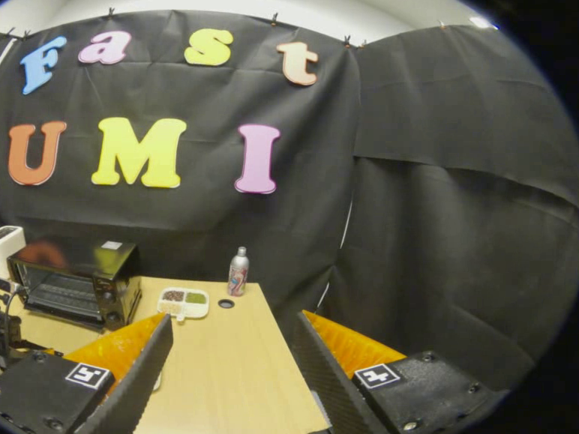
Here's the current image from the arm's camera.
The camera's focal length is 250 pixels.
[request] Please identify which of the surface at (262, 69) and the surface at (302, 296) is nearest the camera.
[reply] surface at (262, 69)
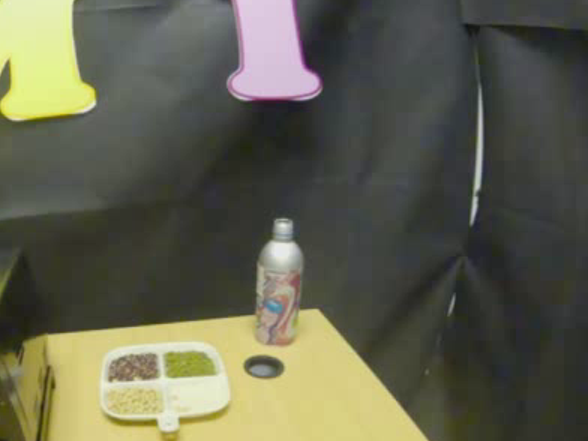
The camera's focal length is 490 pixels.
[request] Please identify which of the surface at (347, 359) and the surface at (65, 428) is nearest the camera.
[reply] surface at (65, 428)
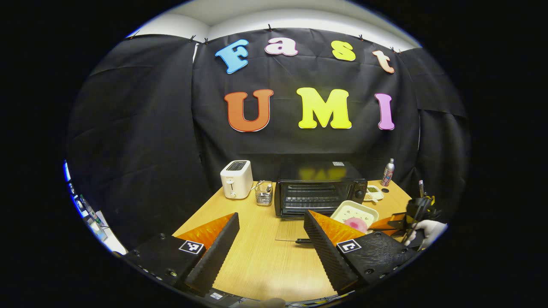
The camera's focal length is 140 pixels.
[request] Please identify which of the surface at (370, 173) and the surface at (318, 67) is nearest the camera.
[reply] surface at (318, 67)
